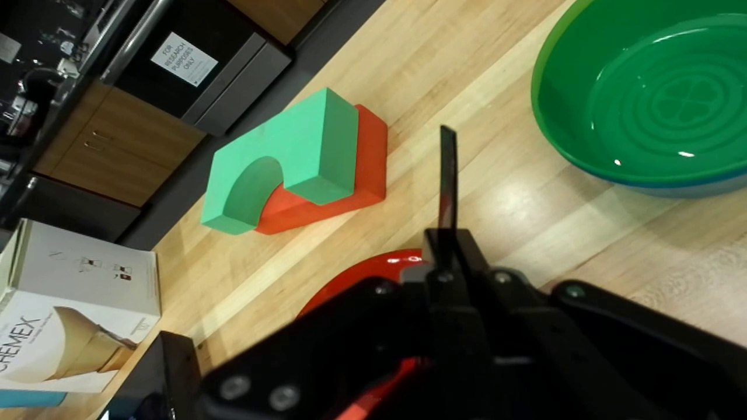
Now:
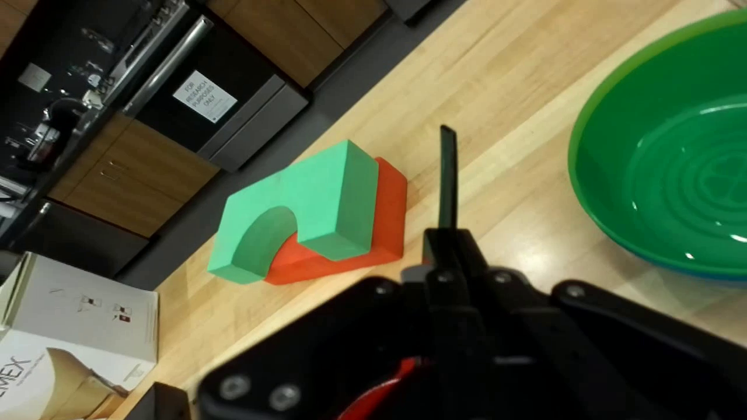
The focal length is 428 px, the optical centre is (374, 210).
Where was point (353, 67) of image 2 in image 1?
[335, 21]
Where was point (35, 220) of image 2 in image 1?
[23, 196]
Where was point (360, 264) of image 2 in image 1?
[345, 207]
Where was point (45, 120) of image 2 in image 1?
[21, 92]
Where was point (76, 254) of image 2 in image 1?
[69, 227]
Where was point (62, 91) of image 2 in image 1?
[34, 61]
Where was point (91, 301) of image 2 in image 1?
[91, 262]
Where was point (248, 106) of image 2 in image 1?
[230, 67]
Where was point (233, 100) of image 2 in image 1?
[214, 62]
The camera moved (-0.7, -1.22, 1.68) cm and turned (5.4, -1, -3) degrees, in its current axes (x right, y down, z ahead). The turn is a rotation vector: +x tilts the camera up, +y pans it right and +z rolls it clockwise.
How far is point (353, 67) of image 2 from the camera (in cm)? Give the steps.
Match in image 1: (335, 21)
Lens distortion: small
Corrected for the turn = (335, 21) rotated by (-5.4, 1, 3) degrees = (352, 66)
Parallax in x = 352 − 353 = -1 px, too small to triangulate
Estimated depth ≈ 255.8 cm
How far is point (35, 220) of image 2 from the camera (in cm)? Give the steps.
Match in image 1: (23, 196)
Lens distortion: small
Corrected for the turn = (23, 196) rotated by (-5.4, 1, 3) degrees = (36, 218)
Parallax in y = 218 − 220 = -2 px, too small to triangulate
Estimated depth ≈ 302.3 cm
